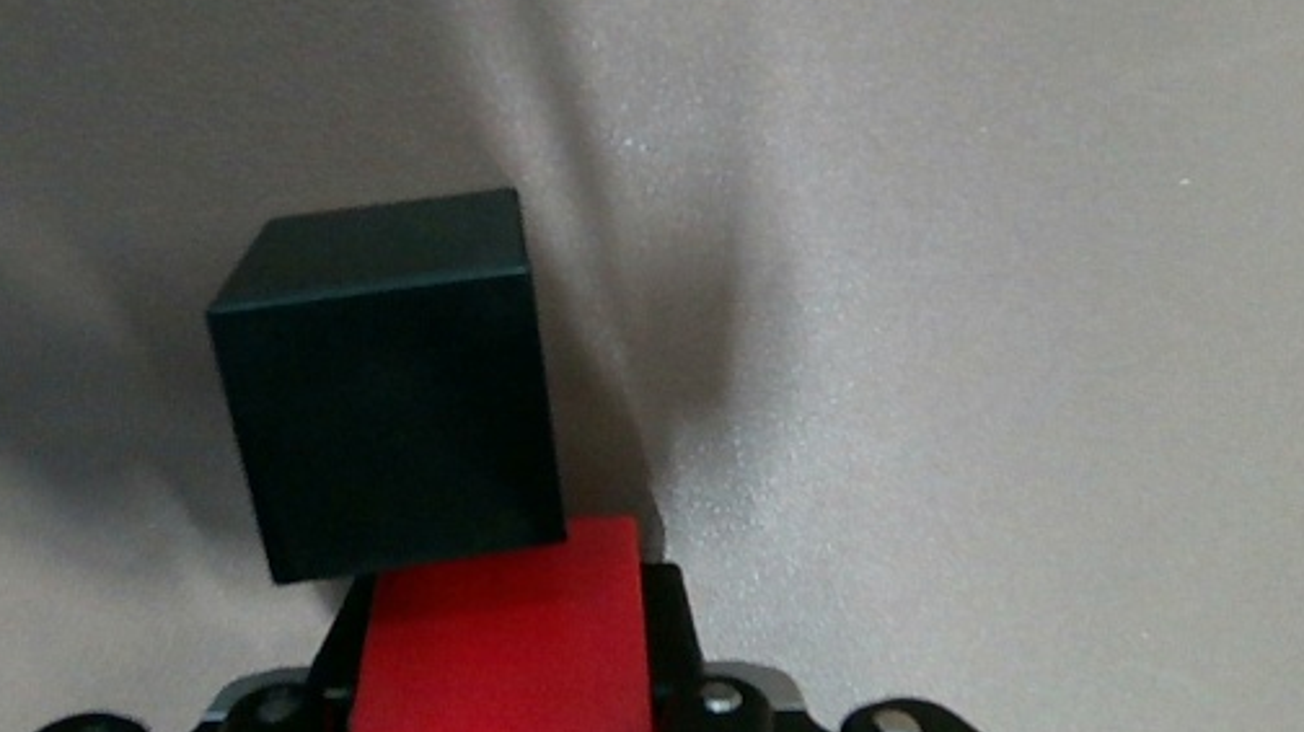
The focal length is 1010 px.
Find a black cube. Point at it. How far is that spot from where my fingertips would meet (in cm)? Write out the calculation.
Where the fingertips would meet: pixel (519, 617), depth ~ 16.4 cm
Black cube: pixel (376, 332), depth ~ 10.7 cm
Ahead = object depth - fingertip depth = 10.7 - 16.4 = -5.7 cm
Right of the fingertips ~ -1.2 cm
Down from the fingertips ~ -5.1 cm
Total distance = sqrt(ahead**2 + right**2 + down**2) = sqrt((-5.7)**2 + (-1.2)**2 + (-5.1)**2) = 7.7 cm
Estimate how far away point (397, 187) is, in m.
0.133
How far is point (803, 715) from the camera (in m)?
0.122
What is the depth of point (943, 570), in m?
0.164
